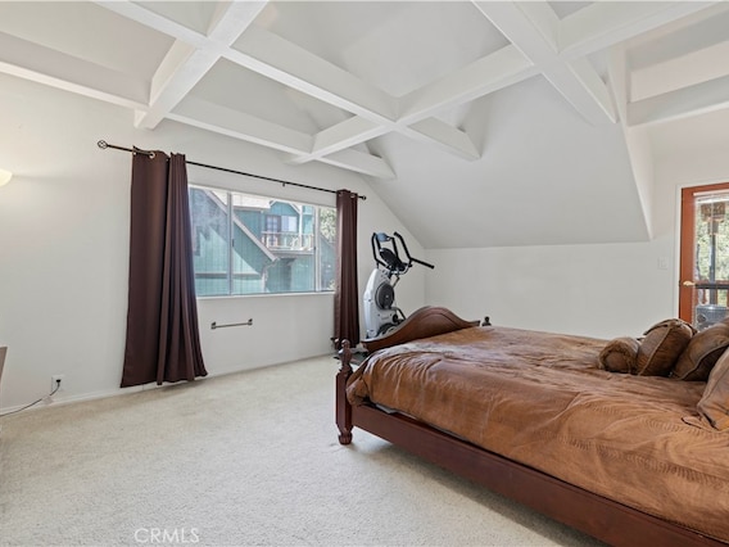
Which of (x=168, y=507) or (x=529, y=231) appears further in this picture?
(x=529, y=231)

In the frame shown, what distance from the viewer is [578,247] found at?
450 centimetres

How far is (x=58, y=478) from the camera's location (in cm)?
192

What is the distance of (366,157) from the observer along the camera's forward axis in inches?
179

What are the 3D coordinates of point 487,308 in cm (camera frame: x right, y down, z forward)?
(172, 50, 531)

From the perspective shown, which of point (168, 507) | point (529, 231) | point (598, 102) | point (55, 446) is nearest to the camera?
point (168, 507)

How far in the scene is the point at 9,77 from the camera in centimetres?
273

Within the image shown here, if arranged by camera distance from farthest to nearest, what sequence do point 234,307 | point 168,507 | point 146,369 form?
point 234,307 > point 146,369 > point 168,507

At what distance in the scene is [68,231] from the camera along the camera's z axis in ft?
9.82

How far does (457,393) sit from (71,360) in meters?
3.06

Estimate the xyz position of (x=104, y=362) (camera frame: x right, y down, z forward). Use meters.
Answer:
(-2.21, 0.76, 3.16)

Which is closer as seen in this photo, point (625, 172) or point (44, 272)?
point (44, 272)

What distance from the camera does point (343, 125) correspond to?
11.8 feet

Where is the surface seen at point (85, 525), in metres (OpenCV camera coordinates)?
(-1.19, 1.07, 1.58)

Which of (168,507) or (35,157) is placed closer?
(168,507)

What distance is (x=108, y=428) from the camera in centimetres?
253

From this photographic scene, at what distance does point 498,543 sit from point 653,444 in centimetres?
71

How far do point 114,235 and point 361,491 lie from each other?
2.89 metres

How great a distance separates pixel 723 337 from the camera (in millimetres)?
1646

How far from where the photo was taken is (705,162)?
12.1 feet

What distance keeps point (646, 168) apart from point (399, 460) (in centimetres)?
375

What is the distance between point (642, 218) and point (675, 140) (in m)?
0.79

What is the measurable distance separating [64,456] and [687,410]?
3.04m
